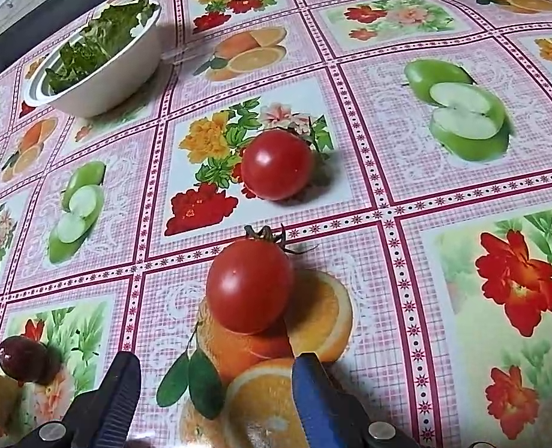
From the camera's point of view, is the surface at x=242, y=300 or the surface at x=180, y=190 farther away?
Answer: surface at x=180, y=190
From the camera's point of view, is the surface at x=498, y=238 or the surface at x=480, y=62 farther away?
Answer: surface at x=480, y=62
From the camera's point of view, is the surface at x=26, y=277 or the surface at x=51, y=445 farther away?
Answer: surface at x=26, y=277
What's the distance from my viewpoint to the surface at x=116, y=373? In inches, please. Number only.
Answer: 3.7
Between the surface at x=51, y=445 and the surface at x=242, y=300, what's the distance? In inches, please. Number only.
Answer: 3.1
